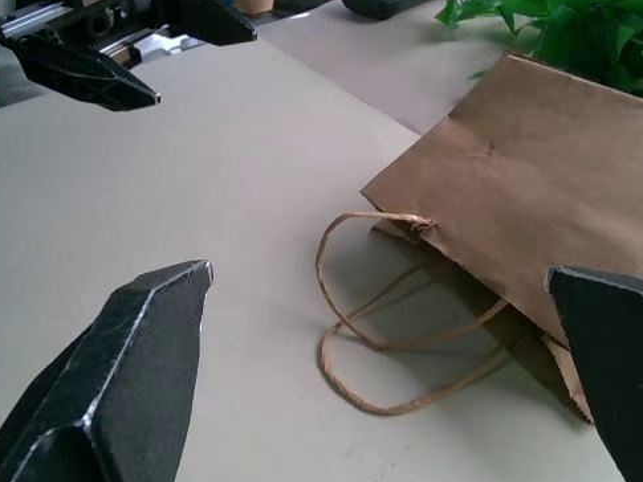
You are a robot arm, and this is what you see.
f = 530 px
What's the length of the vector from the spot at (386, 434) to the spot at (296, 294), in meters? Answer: 0.11
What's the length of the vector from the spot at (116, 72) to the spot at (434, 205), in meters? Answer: 0.20
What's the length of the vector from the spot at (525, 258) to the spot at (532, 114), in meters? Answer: 0.11
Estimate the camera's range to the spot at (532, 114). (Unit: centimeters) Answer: 33
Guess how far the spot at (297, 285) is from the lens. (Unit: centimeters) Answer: 34
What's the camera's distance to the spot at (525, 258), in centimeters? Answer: 28
